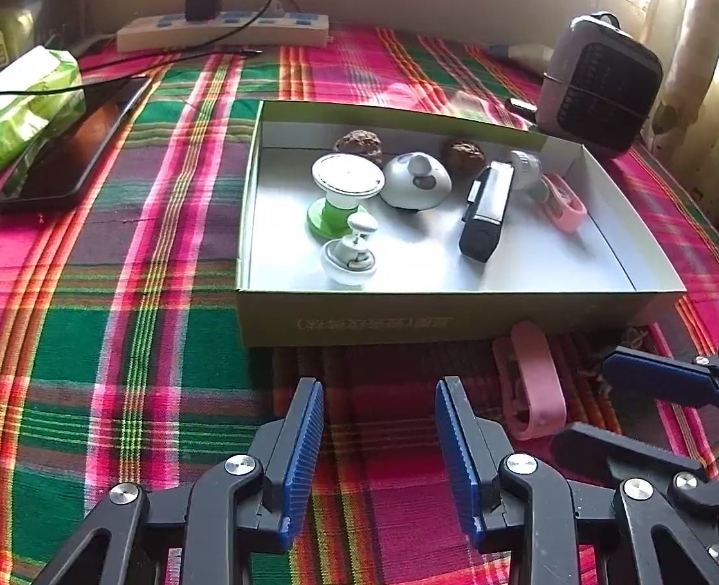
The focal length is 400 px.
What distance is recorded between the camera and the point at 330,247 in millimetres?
174

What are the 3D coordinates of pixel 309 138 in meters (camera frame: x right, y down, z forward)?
(-0.032, -0.097, 0.234)

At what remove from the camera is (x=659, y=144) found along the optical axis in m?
0.420

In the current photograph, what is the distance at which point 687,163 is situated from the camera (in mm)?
646

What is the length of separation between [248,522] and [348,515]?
0.217ft

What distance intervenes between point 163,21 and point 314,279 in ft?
1.358

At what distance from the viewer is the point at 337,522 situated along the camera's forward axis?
0.120 m

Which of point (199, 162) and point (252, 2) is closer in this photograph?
point (199, 162)

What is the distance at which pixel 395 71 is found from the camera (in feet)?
1.215

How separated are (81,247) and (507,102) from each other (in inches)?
15.94

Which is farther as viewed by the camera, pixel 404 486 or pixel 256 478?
pixel 404 486

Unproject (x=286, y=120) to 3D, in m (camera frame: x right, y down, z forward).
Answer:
(-0.045, -0.104, 0.223)

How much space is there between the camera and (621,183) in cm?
32.0

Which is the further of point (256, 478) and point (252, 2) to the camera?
point (252, 2)

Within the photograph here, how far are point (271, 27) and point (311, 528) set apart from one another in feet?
1.467

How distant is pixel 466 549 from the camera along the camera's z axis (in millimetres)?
118

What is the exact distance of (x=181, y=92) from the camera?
0.910 feet

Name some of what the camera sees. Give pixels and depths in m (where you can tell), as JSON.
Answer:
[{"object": "pink band", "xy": [534, 391]}, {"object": "shallow green box", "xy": [444, 323], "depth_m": 0.156}]
